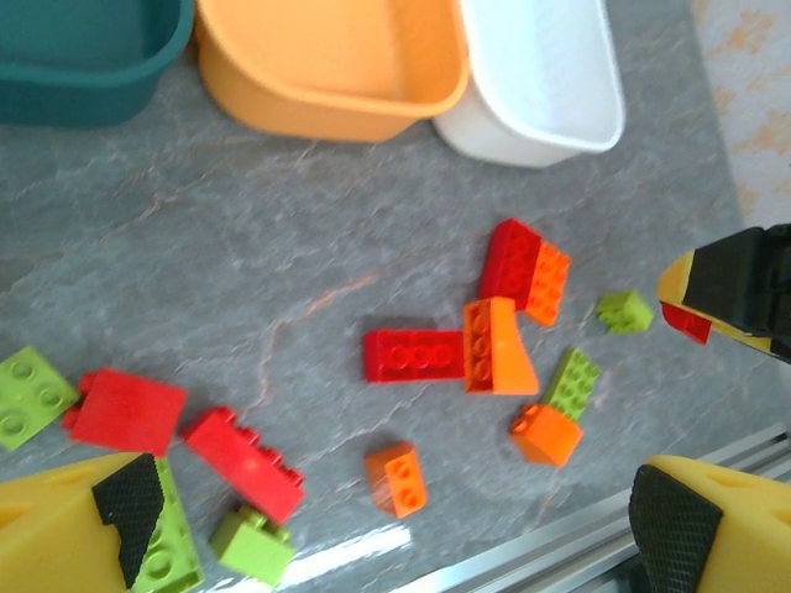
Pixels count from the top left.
How far ahead, along the approach direction, is the orange lego @ <498, 365> from the gripper fingers?
(A) 13.6 centimetres
(B) 9.3 centimetres
(C) 19.9 centimetres
(C)
Which side of the fingers is the lime brick @ <624, 311> on, and how far over?
(A) left: 18.9 centimetres
(B) right: 18.9 centimetres
(B)
Give the vertical distance between the gripper's pointing direction and the teal container @ <83, 62> in the hand-mounted camera view.
(A) down: 7.3 centimetres
(B) up: 7.3 centimetres
(B)
Are the gripper fingertips closer than 40 centimetres to the lime green lego @ <33, 392>?
(A) Yes
(B) No
(A)
What is the distance between the camera and the teal container @ <83, 62>?
(A) 16.3 centimetres
(B) 10.5 centimetres
(C) 25.2 centimetres
(D) 6.7 centimetres
(C)
how much further does the gripper need to advance to be level with the lime brick @ <624, 311>
(A) 28.9 centimetres
(B) 42.8 centimetres
(A)
Looking at the image, how far left or right of the fingertips is the orange lego @ <498, 365>?
(A) right: 6.7 centimetres
(B) left: 6.7 centimetres
(A)
is the teal container @ <83, 62> more right than the gripper fingers
(A) Yes
(B) No
(B)
